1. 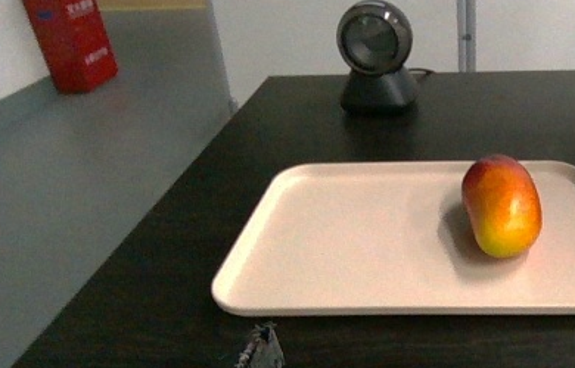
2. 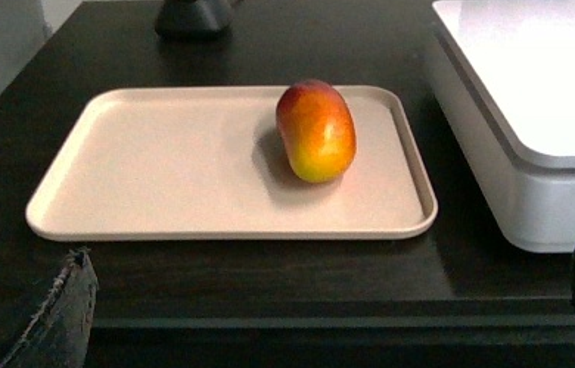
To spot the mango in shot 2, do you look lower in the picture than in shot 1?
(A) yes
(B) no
B
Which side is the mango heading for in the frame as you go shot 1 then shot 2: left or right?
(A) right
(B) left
B
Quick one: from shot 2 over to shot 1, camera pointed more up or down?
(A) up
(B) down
A
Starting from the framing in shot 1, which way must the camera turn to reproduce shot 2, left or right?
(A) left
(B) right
B
